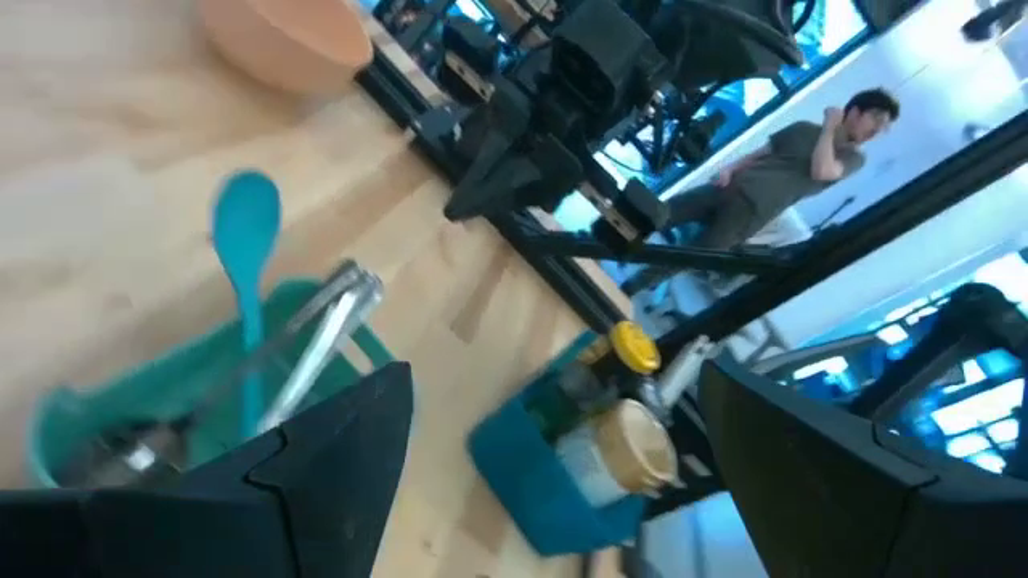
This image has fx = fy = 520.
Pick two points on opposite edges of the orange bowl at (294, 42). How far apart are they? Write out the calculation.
Actual size ≈ 12.9 cm
Opposite edges: (217, 47), (371, 47)
Apparent size = 371 − 217 = 154 px
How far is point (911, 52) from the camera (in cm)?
278.5
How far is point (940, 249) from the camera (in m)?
3.140
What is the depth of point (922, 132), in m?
2.940
